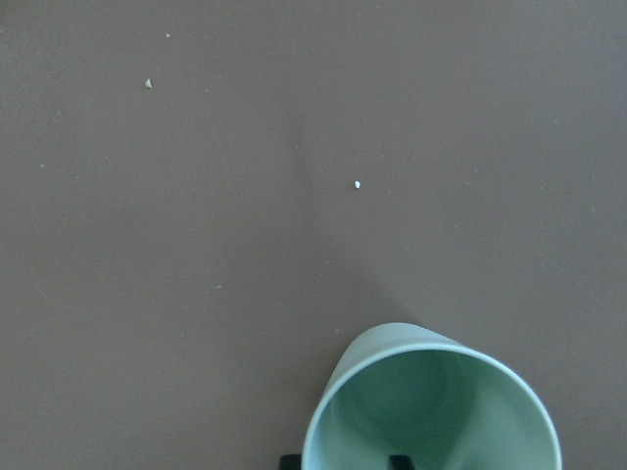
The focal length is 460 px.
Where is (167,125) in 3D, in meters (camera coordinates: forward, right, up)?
(0.241, -0.078, 0.059)

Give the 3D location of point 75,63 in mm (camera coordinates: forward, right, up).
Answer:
(236, -123, 91)

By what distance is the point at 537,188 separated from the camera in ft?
0.86

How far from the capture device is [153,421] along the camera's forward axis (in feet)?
0.82

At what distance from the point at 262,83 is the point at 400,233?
111mm

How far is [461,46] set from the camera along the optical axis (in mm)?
253

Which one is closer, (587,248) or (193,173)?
(193,173)

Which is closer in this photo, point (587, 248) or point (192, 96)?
point (192, 96)

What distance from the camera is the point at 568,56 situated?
0.26 m

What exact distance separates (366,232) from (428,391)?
91mm

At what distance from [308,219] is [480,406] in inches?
4.97

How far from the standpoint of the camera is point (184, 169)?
0.796 ft

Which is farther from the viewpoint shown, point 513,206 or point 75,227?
point 513,206

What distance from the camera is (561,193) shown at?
0.867ft

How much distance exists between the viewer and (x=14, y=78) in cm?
23.3

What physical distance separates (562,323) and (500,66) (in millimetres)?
153

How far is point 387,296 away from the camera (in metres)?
0.26

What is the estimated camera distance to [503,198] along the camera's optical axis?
0.855 feet

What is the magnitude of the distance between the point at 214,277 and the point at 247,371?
5.5cm

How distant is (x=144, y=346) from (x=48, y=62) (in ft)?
0.51

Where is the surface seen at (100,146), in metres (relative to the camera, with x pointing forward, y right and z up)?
(0.239, -0.112, 0.048)
